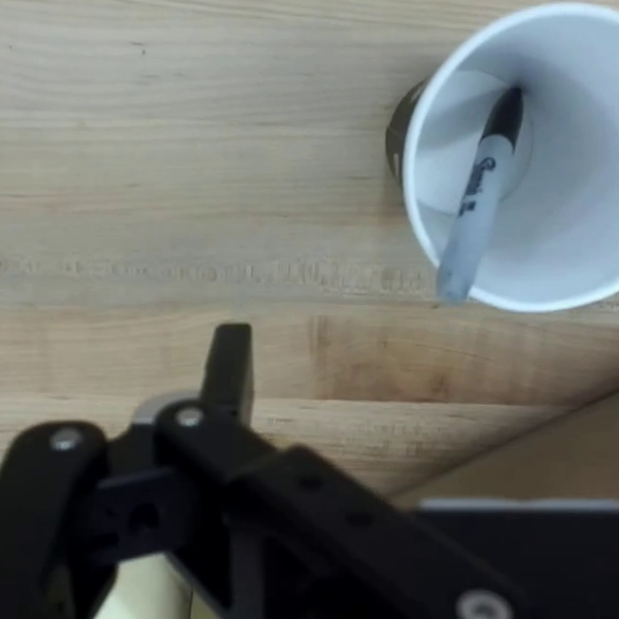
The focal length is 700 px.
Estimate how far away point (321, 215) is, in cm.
30.5
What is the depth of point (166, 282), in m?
0.308
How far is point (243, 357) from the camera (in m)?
0.138
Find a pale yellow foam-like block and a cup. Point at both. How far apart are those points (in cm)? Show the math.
Pale yellow foam-like block: pixel (165, 593), depth ≈ 32.4 cm
Cup: pixel (596, 206), depth ≈ 24.2 cm
Difference in the image plane ≈ 23.9 cm
Depth difference = 32.4 − 24.2 = 8.2 cm
Total distance = √(difference in the image plane² + depth difference²) = √(23.9² + 8.2²) = 25.3 cm
